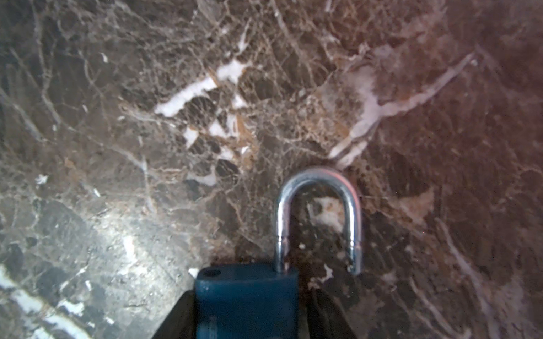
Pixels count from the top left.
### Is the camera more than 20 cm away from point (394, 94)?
No

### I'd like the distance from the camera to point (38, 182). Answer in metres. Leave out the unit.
0.088

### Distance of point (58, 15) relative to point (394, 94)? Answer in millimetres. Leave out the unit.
138

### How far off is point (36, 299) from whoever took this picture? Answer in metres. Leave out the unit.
0.089

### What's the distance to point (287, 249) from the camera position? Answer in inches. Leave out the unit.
3.8

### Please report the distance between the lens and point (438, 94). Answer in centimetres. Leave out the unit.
10.3

